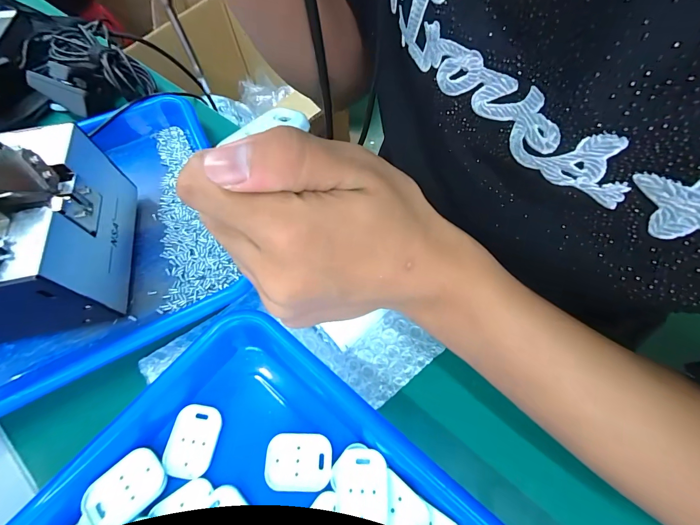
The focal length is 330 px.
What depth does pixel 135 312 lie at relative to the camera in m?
0.250

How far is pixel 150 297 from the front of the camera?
254mm

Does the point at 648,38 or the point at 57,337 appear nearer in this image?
the point at 648,38

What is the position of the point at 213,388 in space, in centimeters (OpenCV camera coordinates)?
(-9.0, 8.4, 22.0)

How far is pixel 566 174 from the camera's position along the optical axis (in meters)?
0.148

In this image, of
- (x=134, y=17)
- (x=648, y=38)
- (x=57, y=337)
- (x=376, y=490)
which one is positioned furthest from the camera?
(x=134, y=17)

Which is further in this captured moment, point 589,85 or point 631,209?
point 631,209

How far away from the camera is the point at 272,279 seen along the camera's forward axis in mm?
125

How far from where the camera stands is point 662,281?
5.51 inches

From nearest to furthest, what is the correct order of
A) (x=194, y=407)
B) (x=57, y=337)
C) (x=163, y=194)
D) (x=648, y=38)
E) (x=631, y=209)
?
(x=648, y=38), (x=631, y=209), (x=194, y=407), (x=57, y=337), (x=163, y=194)

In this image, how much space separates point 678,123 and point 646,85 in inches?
0.60

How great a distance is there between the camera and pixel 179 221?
0.285m

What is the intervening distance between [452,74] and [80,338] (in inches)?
11.95

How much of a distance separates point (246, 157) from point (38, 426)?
25.5 cm

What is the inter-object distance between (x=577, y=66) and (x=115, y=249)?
0.292 m

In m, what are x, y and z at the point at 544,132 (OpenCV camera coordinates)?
(0.084, -0.056, 0.143)

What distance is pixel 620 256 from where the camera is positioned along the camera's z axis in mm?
154

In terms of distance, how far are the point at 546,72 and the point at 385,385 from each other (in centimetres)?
19.1

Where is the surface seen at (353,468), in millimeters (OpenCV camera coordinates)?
(2, 122, 197)

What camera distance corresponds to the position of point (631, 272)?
5.94 inches

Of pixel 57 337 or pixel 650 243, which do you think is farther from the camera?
pixel 57 337

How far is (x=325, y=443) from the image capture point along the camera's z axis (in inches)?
8.08

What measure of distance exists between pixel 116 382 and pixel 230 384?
0.094m
